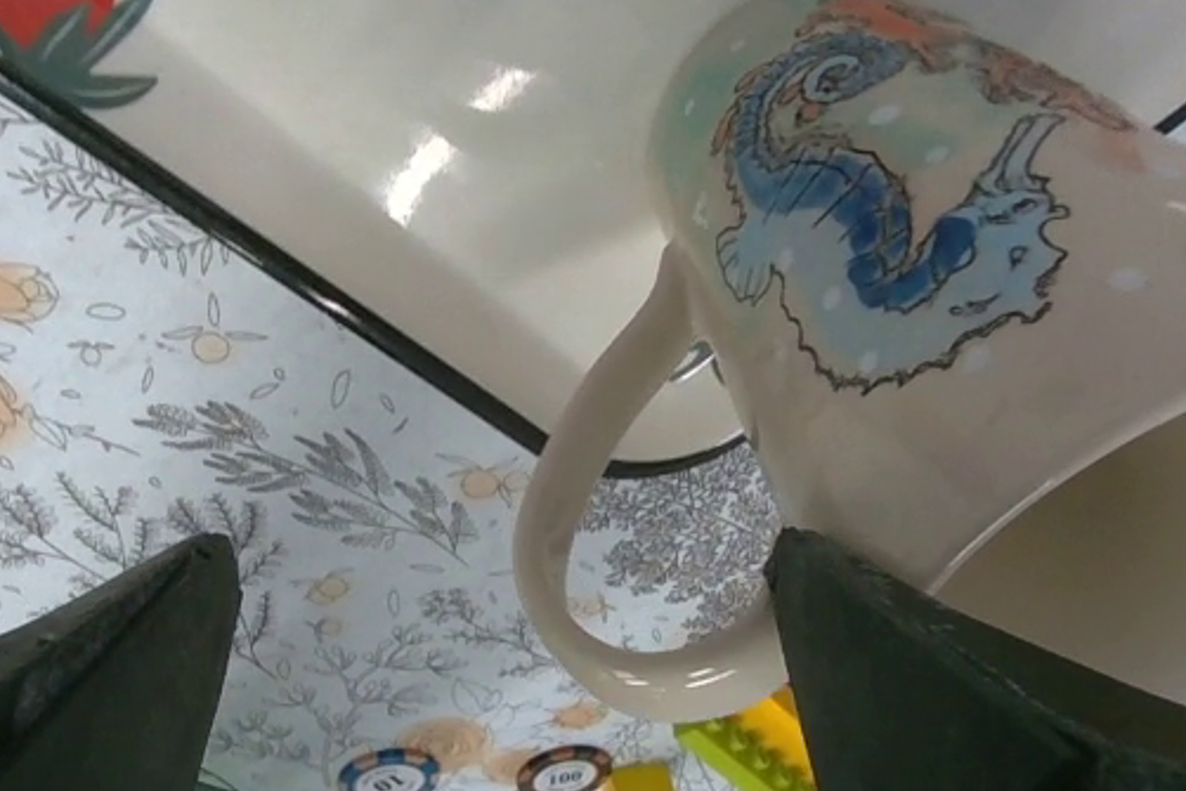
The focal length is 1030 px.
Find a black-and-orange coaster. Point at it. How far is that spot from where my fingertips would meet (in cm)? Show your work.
Where the fingertips would meet: at (502, 546), depth ≈ 14.9 cm
Black-and-orange coaster: at (563, 773), depth ≈ 41.7 cm
Ahead = object depth − fingertip depth = 41.7 − 14.9 = 26.8 cm
Right of the fingertips ≈ 2.3 cm
Down from the fingertips ≈ 12.6 cm
Total distance = √(ahead² + right² + down²) = √(26.8² + 2.3² + 12.6²) = 29.7 cm
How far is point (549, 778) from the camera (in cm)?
42.0
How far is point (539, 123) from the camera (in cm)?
22.4
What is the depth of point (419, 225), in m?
0.23
